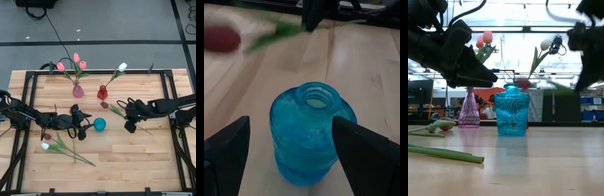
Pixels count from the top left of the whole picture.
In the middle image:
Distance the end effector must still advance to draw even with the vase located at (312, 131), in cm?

Around 3.1 centimetres

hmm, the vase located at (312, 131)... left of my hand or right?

Right

